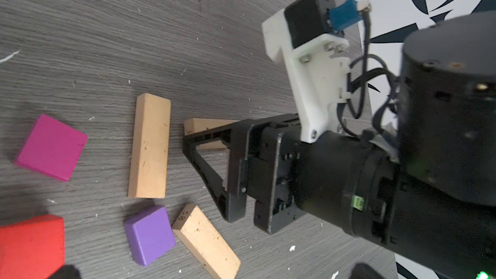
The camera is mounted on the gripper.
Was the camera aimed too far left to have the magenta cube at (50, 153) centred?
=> No.
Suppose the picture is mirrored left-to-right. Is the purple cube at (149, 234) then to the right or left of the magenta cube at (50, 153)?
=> Left.
